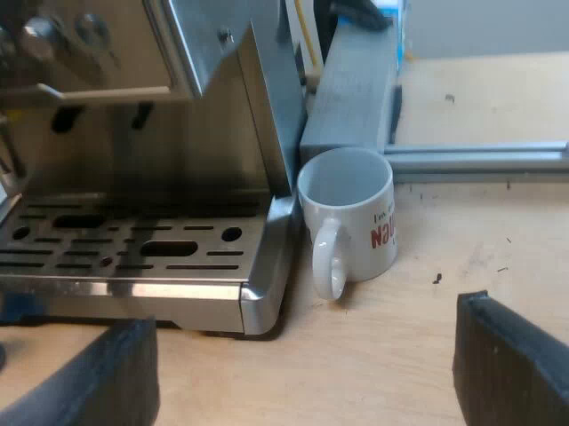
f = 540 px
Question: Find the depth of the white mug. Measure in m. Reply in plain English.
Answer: Close to 0.440 meters.

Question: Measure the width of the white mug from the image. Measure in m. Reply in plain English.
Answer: Looks like 0.075 meters.

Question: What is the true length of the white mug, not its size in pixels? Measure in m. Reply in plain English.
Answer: About 0.121 meters.

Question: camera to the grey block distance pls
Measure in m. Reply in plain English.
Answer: 0.581 meters.

